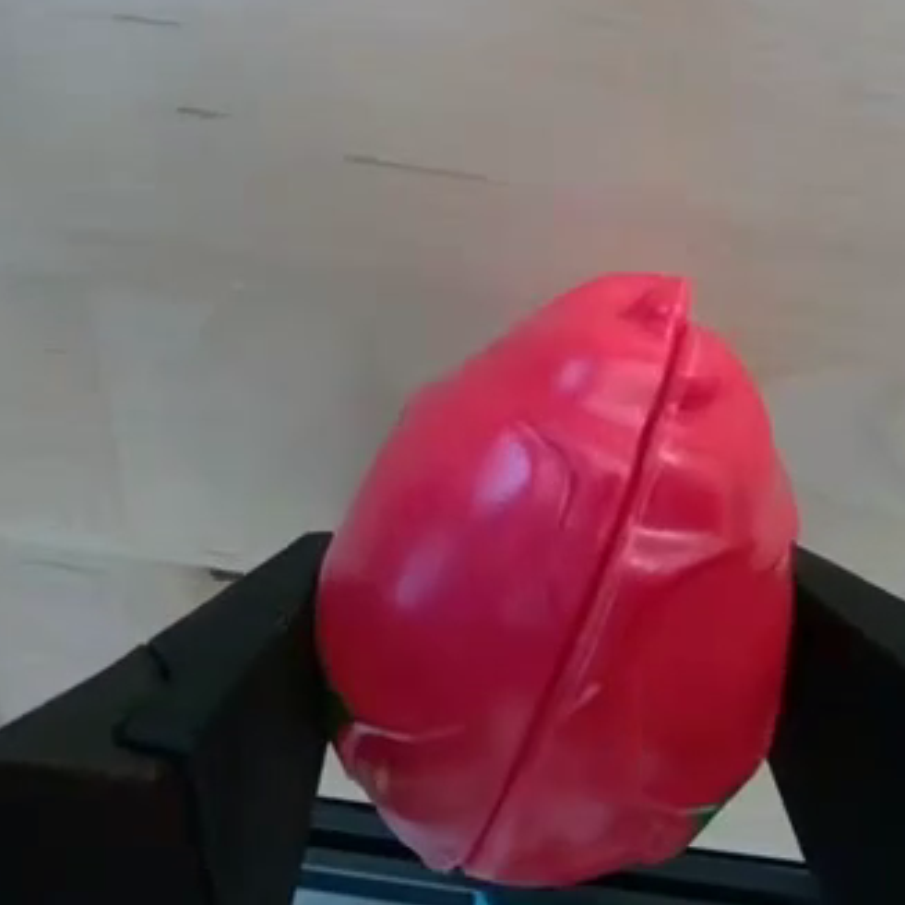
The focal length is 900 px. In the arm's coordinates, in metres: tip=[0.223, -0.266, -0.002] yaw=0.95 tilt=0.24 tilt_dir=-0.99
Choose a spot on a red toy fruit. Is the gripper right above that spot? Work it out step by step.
Red toy fruit: at (554, 590)
Spot straight below the gripper: (554, 579)
Error right in the picture ≈ -0.001 m
Error up in the picture ≈ 0.026 m
Picture right, in the arm's axes = (cos(yaw), sin(yaw)) = (cos(0.95), sin(0.95)) = (0.582, 0.813)
Picture up, in the arm's axes = (-sin(yaw), cos(yaw)) = (-0.813, 0.582)
Move = error right · picture right + error up · picture up = -0.001 · (0.582, 0.813) + 0.026 · (-0.813, 0.582) = (-0.022, 0.014) m
New position = tip + move = (0.223, -0.266) + (-0.022, 0.014) = (0.201, -0.252) m
Length of the move = √((-0.022)² + 0.014²) = 0.026 m
Lined up (within 0.02 m)? 0.026 ≥ 0.02, so no
